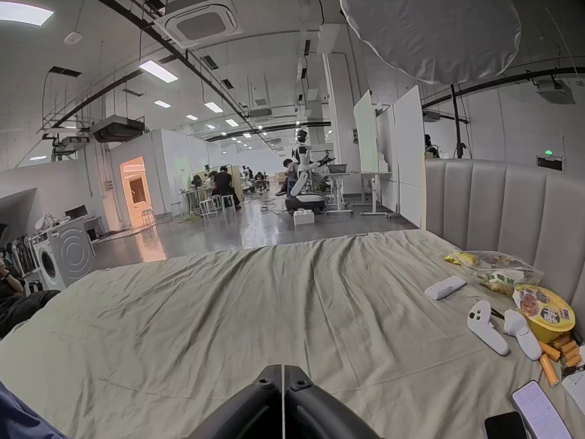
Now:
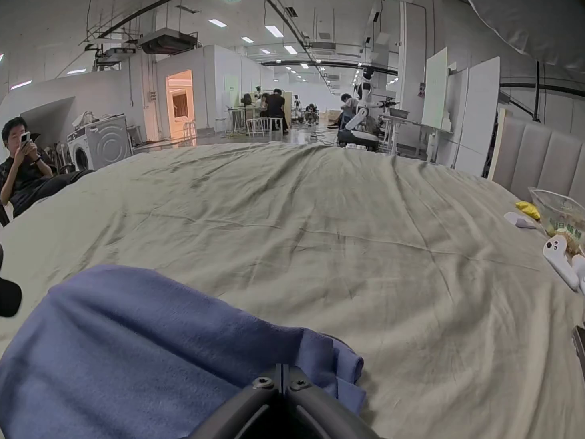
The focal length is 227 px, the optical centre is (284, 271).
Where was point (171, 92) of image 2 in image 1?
[126, 178]
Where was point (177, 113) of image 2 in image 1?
[136, 199]
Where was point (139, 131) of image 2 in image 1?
[101, 221]
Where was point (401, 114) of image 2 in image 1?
[340, 168]
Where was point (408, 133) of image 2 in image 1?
[352, 181]
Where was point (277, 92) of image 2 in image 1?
[223, 169]
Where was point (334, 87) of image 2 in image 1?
[278, 149]
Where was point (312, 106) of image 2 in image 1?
[260, 174]
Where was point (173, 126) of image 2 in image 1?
[133, 213]
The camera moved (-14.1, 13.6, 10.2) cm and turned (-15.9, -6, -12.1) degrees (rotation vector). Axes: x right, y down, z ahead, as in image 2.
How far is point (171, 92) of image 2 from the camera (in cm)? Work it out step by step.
Match in image 1: (126, 178)
Lens distortion: too large to triangulate
Depth ~ 522.3 cm
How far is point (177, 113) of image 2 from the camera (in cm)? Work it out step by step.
Match in image 1: (136, 199)
Lens distortion: too large to triangulate
Depth ~ 574.3 cm
